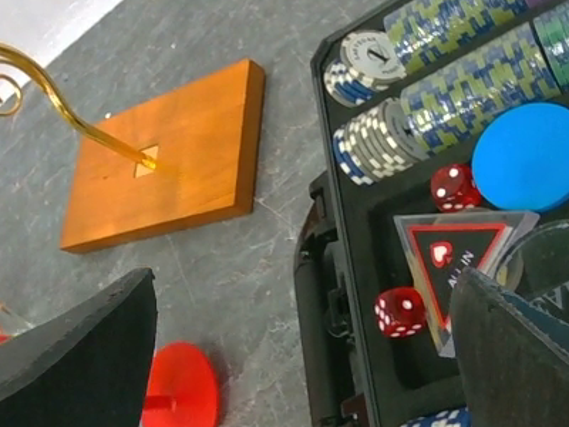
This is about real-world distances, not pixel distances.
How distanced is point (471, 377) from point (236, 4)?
465 mm

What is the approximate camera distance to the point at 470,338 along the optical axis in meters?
0.131

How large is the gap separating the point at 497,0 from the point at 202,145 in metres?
0.246

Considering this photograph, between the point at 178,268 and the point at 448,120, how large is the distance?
0.258 meters

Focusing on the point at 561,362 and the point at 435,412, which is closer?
the point at 561,362

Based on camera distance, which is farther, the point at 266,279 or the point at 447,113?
the point at 266,279

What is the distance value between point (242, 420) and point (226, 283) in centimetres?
9.4

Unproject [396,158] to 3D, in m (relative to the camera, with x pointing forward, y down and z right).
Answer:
(0.299, -0.027, 0.055)

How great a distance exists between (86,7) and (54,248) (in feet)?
0.969

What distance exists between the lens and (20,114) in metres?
0.747

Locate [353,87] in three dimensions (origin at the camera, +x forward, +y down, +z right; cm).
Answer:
(33.5, -6.9, 3.8)

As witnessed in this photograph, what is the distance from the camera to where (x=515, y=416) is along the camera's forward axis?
0.103 meters

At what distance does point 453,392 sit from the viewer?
250 mm

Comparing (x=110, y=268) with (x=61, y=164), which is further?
(x=61, y=164)

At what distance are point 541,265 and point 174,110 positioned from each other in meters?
0.346

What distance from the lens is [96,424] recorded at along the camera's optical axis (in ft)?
0.353

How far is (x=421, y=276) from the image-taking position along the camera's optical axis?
0.900 ft

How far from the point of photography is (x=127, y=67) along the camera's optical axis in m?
0.622

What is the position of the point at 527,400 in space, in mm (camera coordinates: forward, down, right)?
(97, 30, 39)

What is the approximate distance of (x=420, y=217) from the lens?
28.7 centimetres

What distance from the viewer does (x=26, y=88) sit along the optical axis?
2.497ft

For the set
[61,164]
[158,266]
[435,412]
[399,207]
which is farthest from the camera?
[61,164]

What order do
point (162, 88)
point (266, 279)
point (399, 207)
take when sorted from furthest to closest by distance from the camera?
point (162, 88), point (266, 279), point (399, 207)
